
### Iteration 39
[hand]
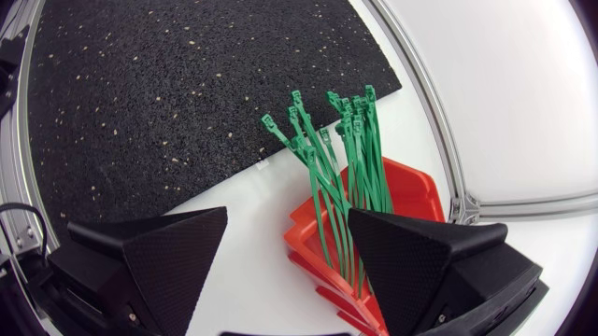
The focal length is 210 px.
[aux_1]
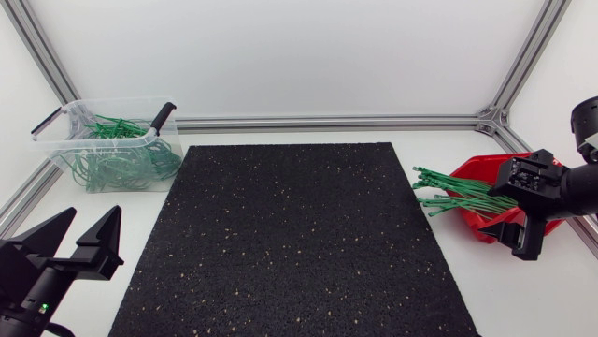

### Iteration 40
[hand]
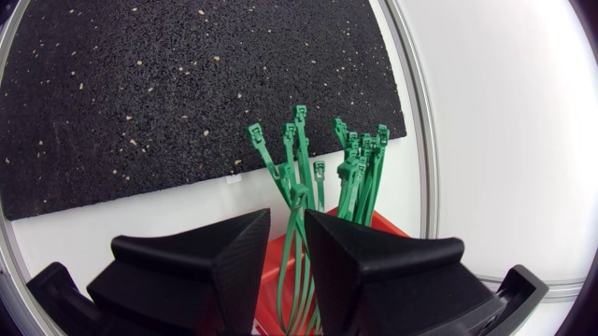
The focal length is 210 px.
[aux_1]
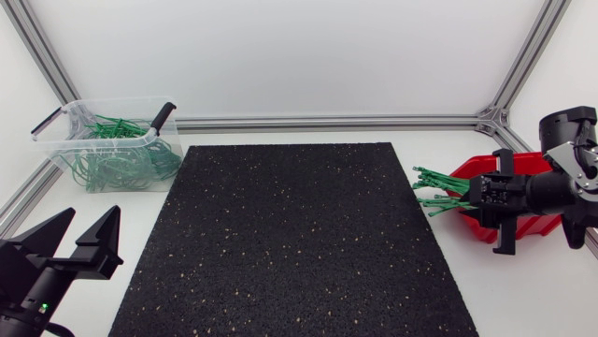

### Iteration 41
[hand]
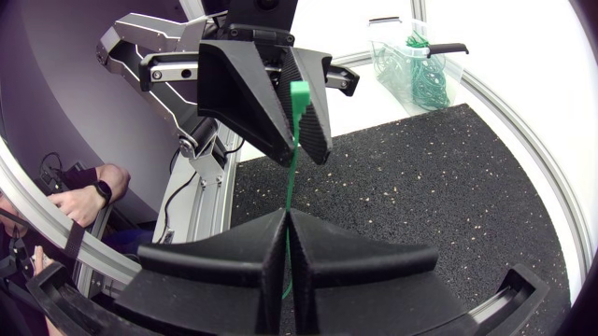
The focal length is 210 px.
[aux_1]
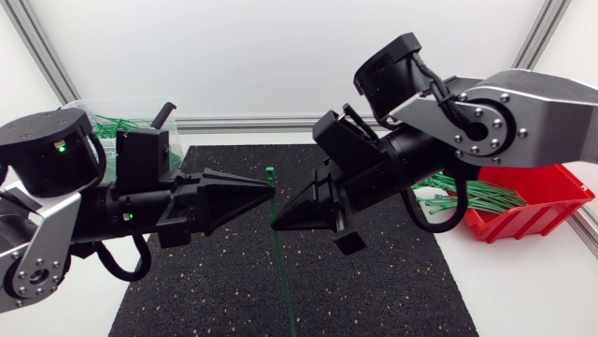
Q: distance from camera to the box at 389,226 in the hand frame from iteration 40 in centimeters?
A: Close to 17.3 cm.
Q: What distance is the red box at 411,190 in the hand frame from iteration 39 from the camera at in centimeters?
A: About 20.4 cm from the camera.
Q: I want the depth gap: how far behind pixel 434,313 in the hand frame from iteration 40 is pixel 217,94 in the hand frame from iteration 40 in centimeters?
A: Depth difference is 15.0 cm.
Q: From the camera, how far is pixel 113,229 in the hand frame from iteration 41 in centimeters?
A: I'd say 107.4 cm.
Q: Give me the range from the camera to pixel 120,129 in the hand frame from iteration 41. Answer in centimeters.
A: The depth is 116.7 cm.
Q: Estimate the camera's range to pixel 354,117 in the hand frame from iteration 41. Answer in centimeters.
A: Somewhere near 48.0 cm.
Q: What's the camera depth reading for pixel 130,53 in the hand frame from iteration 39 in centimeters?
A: Roughly 17.6 cm.
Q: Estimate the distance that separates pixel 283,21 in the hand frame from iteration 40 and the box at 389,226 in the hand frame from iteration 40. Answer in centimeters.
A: They're about 25.0 cm apart.
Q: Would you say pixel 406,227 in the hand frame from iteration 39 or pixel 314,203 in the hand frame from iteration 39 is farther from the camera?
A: Pixel 314,203 in the hand frame from iteration 39 is deeper.
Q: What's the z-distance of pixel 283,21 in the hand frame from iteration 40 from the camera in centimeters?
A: About 21.5 cm from the camera.
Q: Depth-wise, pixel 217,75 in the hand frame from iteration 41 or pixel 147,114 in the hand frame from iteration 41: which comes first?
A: Pixel 217,75 in the hand frame from iteration 41 is the nearer one.
